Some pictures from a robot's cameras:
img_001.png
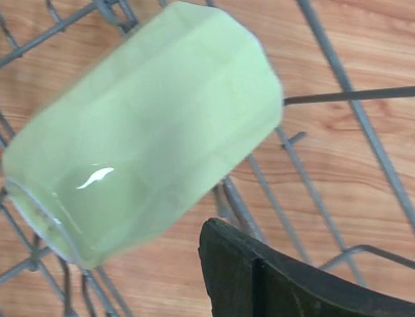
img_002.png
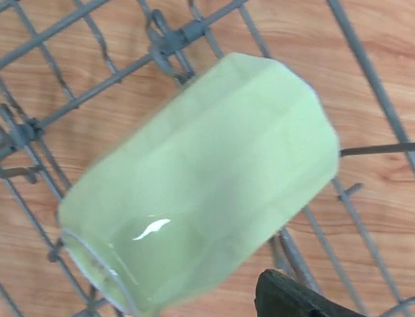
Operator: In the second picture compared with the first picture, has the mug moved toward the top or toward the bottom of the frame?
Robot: toward the bottom
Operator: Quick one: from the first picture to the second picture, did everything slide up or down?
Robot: down
